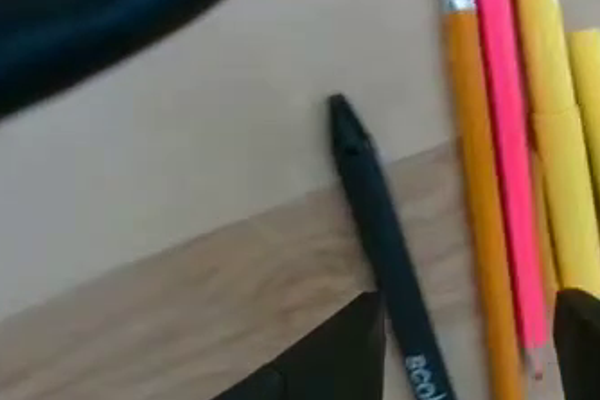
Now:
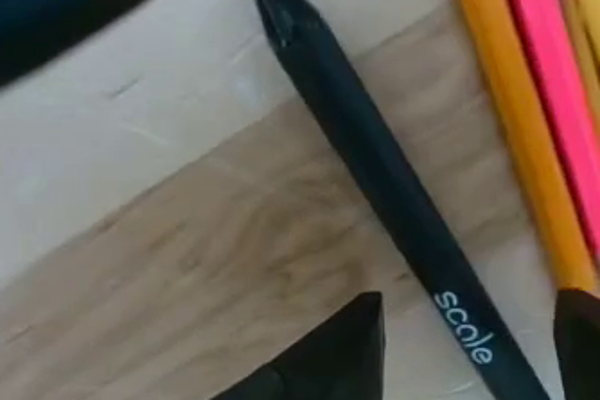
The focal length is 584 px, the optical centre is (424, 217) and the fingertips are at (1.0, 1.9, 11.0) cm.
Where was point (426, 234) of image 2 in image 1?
[408, 301]
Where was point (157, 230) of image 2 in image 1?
[191, 271]
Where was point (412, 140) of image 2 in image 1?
[406, 233]
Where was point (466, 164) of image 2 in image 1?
[440, 258]
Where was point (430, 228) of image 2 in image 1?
[411, 297]
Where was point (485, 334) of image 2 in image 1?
[440, 393]
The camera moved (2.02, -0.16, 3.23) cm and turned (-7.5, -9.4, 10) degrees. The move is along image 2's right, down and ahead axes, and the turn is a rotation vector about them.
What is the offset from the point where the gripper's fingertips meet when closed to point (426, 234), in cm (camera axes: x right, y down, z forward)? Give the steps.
Match in image 1: (408, 301)
Lens distortion: small
Without the rotation = (408, 301) rotated by (7.5, 9.4, -10) degrees = (512, 218)
Shift in x = 512 − 426 = 86 px
Pixels from centre = 512 − 424 = 88 px
Depth = (focal length × move right − pixels from centre × move ahead) ÷ shift = (584 × 2.02 − 88 × 3.23) ÷ 86 = (1179.68 − 284.24) ÷ 86 = 895.44 ÷ 86 = 10.4 cm
Right of the camera = (x − centre x) × depth ÷ focal length = (426 − 424) × 10.4 ÷ 584 = 0.0 cm
Down from the camera = (y − centre y) × depth ÷ focal length = (234 − 217) × 10.4 ÷ 584 = 0.3 cm
From the fingertips = (right, down, depth) − fingertips = (0.0, 0.3, 10.4) − (1.0, 1.9, 11.0) = (-1.0, -1.6, -0.6) cm
Is that point where the fingertips would close? maybe
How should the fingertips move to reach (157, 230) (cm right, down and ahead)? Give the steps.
Match in image 1: (191, 271)
Lens distortion: small
Without the rotation = (191, 271) rotated by (7.5, 9.4, -10) degrees = (303, 223)
Shift in x = 303 − 157 = 146 px
Pixels from centre = 303 − 424 = -121 px
Depth = (focal length × move right − pixels from centre × move ahead) ÷ shift = (584 × 2.02 − (-121) × 3.23) ÷ 146 = (1179.68 − (-390.83)) ÷ 146 = 1570.51 ÷ 146 = 10.8 cm
Right of the camera = (x − centre x) × depth ÷ focal length = (157 − 424) × 10.8 ÷ 584 = -4.9 cm
Down from the camera = (y − centre y) × depth ÷ focal length = (230 − 217) × 10.8 ÷ 584 = 0.2 cm
From the fingertips = (right, down, depth) − fingertips = (-4.9, 0.2, 10.8) − (1.0, 1.9, 11.0) = (-5.9, -1.7, -0.2) cm
Is that point where the fingertips would close? no
